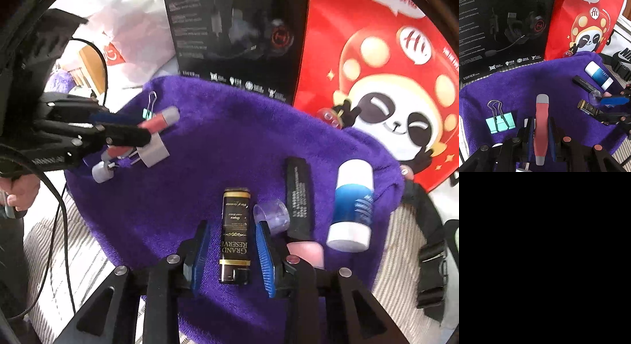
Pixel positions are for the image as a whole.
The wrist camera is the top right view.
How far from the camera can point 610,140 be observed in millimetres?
154

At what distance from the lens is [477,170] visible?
0.036 metres

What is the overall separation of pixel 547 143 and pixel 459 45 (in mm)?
202

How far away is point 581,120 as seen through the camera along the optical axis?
0.570 feet

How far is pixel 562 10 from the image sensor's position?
0.152 metres

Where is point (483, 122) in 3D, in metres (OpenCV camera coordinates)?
(-0.095, 0.056, 0.130)

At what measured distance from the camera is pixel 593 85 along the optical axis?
23.4 cm

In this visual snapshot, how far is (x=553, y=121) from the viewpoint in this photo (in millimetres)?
106

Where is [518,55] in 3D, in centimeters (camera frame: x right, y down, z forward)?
(-5.7, -6.6, 21.1)

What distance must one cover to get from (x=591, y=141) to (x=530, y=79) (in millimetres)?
164

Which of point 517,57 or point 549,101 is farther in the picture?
point 517,57

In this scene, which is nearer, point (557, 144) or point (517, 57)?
point (557, 144)

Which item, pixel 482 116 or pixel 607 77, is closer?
pixel 482 116

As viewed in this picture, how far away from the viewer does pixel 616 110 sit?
0.199 m

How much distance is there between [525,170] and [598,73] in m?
0.244

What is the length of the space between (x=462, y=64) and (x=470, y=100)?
7.8 centimetres

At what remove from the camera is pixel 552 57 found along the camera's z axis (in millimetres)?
245

